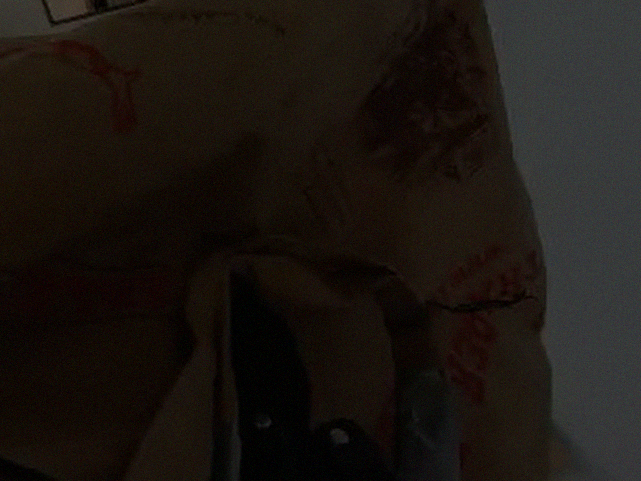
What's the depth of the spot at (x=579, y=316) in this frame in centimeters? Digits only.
145
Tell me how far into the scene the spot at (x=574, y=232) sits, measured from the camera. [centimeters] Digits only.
137
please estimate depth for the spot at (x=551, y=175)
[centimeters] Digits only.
137
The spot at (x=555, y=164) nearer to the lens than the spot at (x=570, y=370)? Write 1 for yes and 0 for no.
1
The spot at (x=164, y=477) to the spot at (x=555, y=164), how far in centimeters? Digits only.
139
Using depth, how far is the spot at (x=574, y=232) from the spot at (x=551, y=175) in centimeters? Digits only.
15
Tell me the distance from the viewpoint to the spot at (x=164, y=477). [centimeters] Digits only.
11
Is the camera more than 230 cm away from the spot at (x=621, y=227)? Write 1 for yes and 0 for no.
0
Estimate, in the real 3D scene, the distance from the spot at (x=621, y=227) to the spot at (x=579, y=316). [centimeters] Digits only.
32
